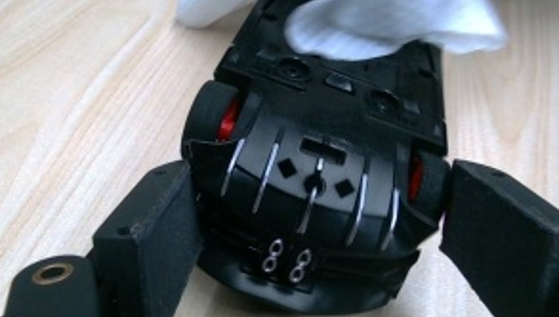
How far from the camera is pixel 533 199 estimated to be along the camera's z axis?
2.90 inches

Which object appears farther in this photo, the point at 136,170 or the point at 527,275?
the point at 136,170

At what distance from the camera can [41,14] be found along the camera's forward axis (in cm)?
18.3

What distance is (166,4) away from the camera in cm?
19.4

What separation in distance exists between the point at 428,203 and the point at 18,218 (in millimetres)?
117

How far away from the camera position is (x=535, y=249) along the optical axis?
2.66 inches

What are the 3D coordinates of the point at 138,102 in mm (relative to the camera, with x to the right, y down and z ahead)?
(-53, -21, 157)

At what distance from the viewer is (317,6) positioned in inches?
4.38

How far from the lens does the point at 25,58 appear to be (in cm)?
16.7

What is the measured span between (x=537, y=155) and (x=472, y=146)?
0.082 feet

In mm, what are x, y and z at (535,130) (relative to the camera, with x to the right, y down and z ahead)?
(102, -11, 162)

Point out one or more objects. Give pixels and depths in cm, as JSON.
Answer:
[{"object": "black toy car", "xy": [321, 190], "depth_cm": 8.2}]

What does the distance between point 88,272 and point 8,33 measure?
6.20 inches

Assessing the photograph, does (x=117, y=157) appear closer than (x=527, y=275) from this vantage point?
No

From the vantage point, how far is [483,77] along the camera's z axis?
179mm

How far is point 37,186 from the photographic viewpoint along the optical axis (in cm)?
13.2

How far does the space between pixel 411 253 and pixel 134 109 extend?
0.11 meters
